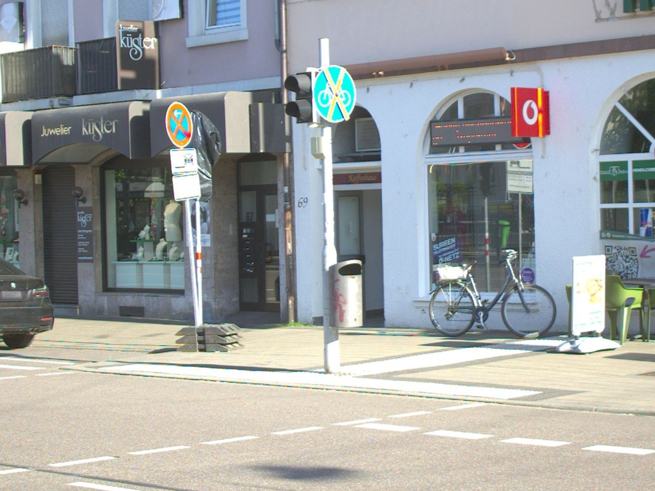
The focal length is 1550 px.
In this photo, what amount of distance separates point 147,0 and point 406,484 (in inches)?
753

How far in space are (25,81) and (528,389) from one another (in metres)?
16.6

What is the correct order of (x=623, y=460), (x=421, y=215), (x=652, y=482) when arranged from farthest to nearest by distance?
(x=421, y=215)
(x=623, y=460)
(x=652, y=482)

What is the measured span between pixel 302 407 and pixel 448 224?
10352mm

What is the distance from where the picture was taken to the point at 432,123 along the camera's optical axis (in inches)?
888

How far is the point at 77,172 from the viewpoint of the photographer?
2864 cm

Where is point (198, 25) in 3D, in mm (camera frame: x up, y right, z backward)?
(3665, -2156, -25949)

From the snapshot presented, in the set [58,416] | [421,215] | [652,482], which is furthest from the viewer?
[421,215]

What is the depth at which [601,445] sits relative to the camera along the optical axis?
10.8 meters

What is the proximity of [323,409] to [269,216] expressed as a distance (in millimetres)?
13074

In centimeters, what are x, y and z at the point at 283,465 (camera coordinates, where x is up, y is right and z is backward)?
(-142, -29, -1002)

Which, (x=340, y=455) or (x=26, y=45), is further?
(x=26, y=45)

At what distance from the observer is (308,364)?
16.8m

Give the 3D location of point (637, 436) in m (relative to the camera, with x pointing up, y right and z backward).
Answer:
(-1.37, 2.25, -11.23)

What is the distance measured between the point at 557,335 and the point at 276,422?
25.8ft

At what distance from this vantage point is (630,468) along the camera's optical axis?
966cm

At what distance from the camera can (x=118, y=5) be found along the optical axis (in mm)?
27336

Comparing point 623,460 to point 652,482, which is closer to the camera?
point 652,482

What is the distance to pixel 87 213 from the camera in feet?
93.6

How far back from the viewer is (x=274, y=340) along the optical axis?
66.9 feet

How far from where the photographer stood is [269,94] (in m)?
24.1

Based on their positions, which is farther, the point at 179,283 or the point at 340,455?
the point at 179,283

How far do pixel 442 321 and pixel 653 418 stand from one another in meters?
10.2
